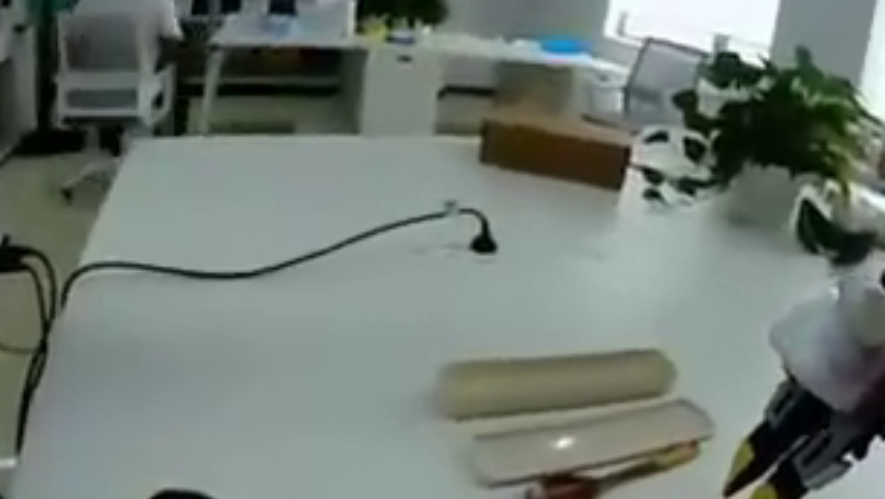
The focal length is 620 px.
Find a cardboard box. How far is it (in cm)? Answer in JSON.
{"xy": [529, 140], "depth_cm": 123.0}
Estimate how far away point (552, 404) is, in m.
0.552
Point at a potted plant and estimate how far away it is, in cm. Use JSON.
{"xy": [779, 134], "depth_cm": 110.8}
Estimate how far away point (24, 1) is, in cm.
326.5
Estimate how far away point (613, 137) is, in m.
1.223
